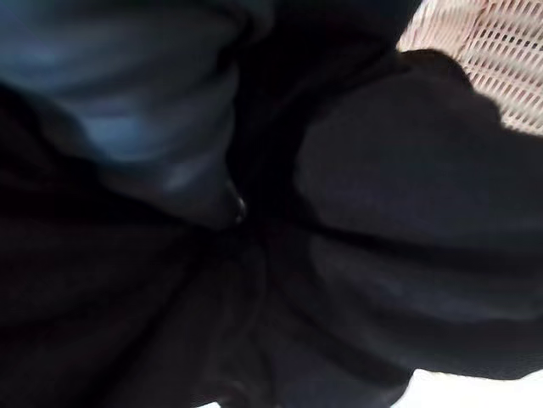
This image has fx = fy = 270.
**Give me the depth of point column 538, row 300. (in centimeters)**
6.9

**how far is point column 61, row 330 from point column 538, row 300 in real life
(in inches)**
4.7

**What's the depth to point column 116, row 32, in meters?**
0.046

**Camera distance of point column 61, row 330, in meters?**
0.061

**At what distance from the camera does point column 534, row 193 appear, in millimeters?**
72

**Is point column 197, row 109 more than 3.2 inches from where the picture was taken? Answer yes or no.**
No.

